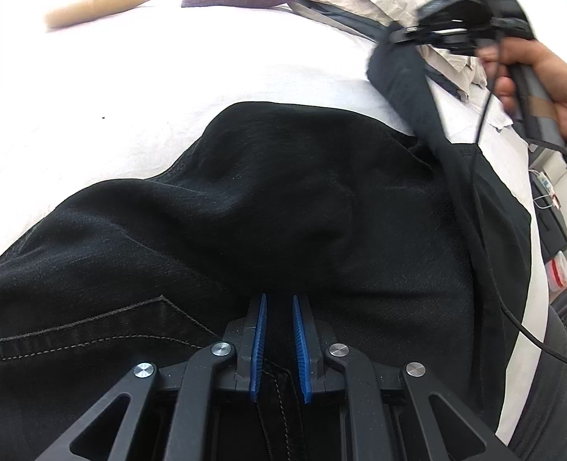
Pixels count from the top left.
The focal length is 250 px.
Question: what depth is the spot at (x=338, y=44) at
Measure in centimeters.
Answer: 55.4 cm

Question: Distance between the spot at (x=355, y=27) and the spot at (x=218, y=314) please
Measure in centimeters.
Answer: 116.0 cm

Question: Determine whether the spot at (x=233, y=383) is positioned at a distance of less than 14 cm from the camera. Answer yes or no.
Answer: yes

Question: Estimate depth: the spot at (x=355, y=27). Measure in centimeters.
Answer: 77.3 cm

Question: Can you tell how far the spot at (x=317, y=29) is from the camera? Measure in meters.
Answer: 0.636 m

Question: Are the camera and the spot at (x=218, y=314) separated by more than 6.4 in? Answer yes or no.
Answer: no

